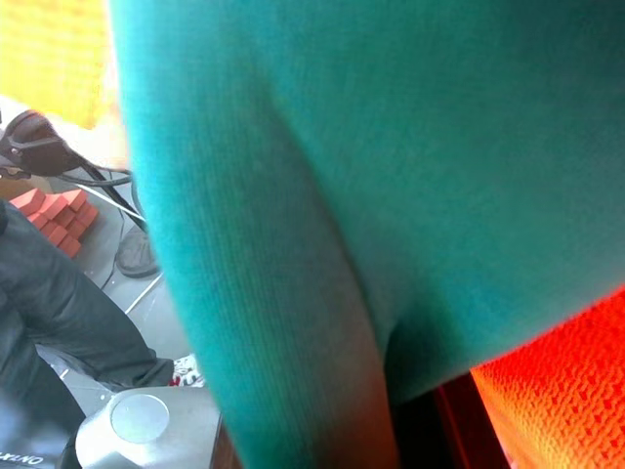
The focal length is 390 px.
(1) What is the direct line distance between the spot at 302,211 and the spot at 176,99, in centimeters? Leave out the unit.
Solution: 2.1
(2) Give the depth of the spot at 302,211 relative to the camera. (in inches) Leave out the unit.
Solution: 2.1
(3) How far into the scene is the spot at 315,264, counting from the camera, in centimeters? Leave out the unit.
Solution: 5.3
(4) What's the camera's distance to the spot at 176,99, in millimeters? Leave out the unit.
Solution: 48
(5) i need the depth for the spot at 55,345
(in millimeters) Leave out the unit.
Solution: 750
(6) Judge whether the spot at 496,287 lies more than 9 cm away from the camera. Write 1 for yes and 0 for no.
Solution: 0
